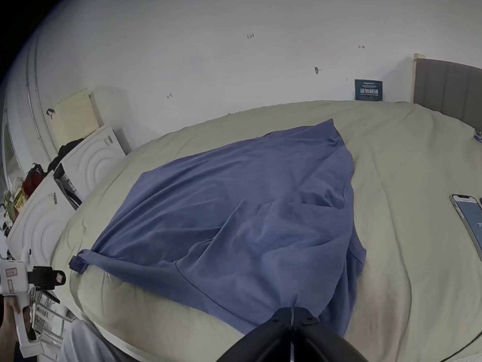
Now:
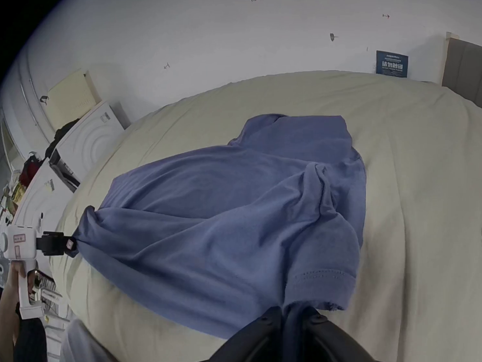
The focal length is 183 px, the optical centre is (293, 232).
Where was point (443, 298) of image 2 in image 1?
[426, 238]
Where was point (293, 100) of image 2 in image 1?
[289, 125]
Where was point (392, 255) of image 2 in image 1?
[380, 214]
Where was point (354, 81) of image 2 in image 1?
[338, 108]
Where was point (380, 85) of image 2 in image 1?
[359, 108]
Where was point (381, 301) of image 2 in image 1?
[378, 241]
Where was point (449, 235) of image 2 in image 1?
[422, 201]
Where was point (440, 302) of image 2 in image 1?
[424, 241]
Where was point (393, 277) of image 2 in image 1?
[384, 226]
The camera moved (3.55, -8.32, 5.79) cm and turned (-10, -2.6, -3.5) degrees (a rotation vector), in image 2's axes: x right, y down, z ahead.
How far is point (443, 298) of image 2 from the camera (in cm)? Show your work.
Same point in image 1: (426, 238)
Lens distortion: too large to triangulate
Estimated depth ~ 14.0 cm
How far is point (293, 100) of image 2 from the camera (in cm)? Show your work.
Same point in image 1: (289, 125)
Lens distortion: too large to triangulate
Estimated depth ~ 39.9 cm
